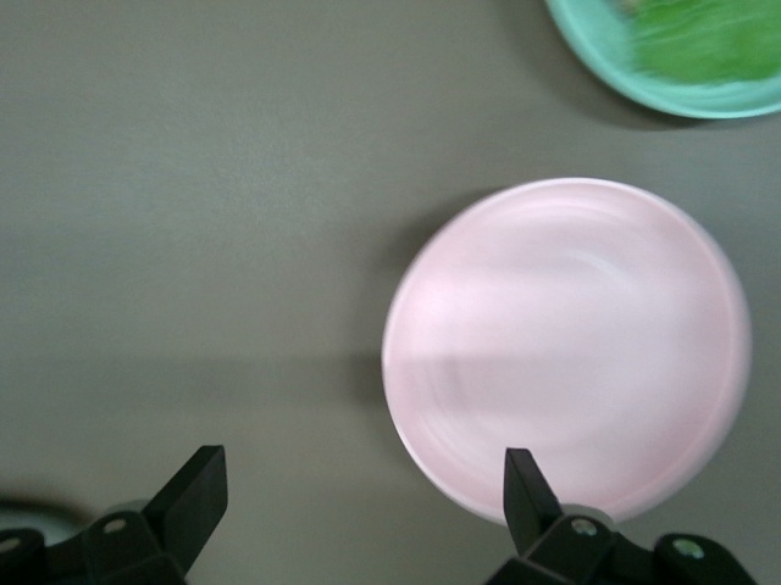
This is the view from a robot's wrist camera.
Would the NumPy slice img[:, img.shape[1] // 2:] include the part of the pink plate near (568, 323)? yes
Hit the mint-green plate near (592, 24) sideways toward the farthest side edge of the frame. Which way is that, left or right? left
